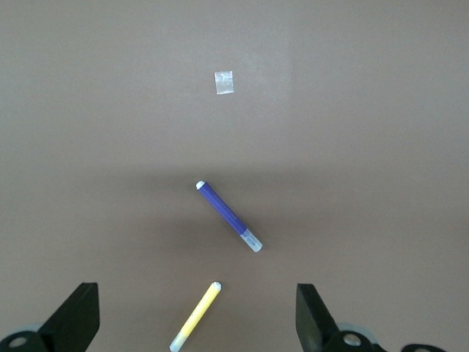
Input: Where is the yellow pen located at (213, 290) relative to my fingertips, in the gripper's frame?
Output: right: 1 millimeter, down: 154 millimeters, forward: 322 millimeters
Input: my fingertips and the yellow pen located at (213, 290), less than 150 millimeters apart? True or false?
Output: false
